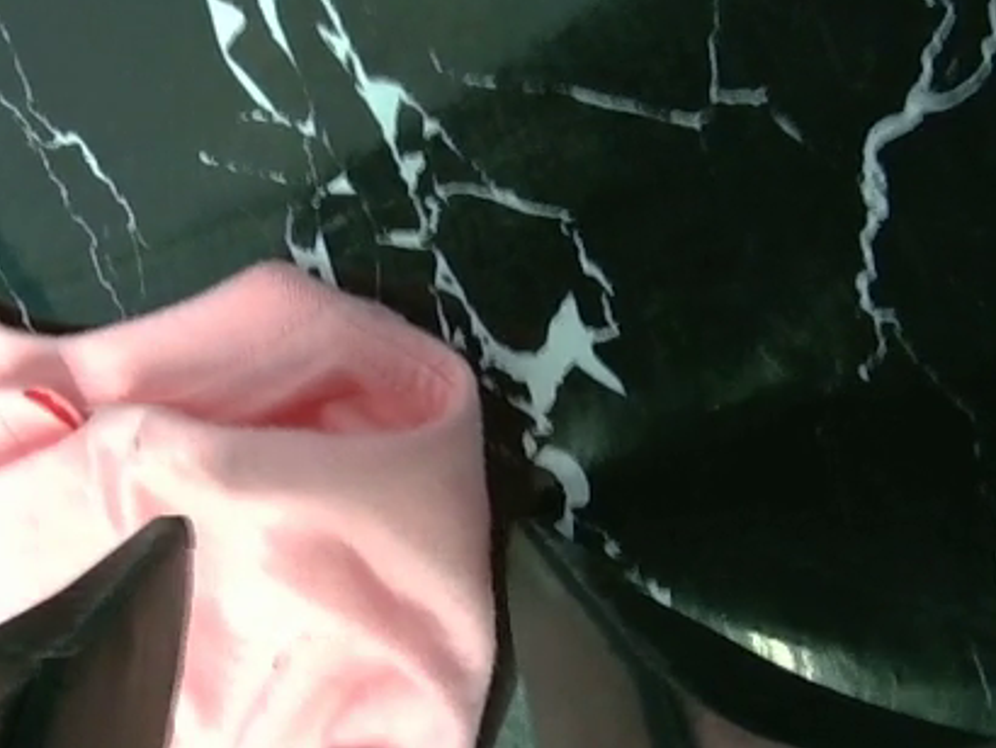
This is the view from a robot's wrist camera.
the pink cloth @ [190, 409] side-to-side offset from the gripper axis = left by 3 centimeters
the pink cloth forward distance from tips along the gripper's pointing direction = 3 centimeters
